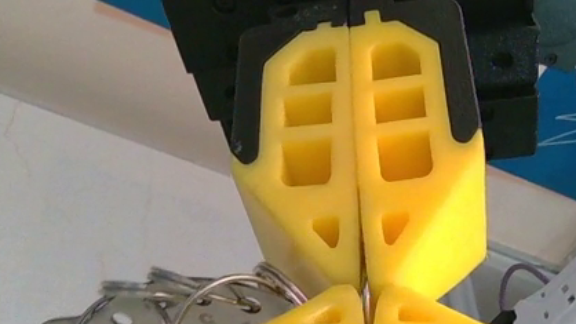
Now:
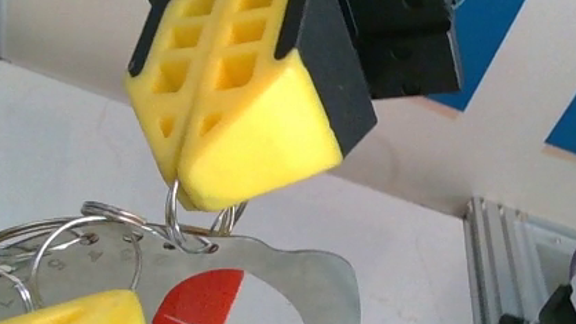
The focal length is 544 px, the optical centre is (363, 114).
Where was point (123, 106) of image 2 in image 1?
[36, 108]
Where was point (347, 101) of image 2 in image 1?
moved
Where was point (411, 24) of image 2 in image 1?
moved
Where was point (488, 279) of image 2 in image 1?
hidden
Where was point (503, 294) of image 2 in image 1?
hidden
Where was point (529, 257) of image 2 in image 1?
hidden
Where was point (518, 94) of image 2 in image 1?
hidden
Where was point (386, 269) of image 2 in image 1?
hidden
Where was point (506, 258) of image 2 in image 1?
hidden
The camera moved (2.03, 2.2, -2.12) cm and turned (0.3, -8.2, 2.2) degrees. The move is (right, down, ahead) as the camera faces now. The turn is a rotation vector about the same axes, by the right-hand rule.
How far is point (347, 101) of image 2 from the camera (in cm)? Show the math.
Match in image 1: it moved, so can't triangulate
Estimated depth ≈ 14.8 cm
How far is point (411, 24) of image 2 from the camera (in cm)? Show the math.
Match in image 1: it moved, so can't triangulate
Estimated depth ≈ 17.2 cm
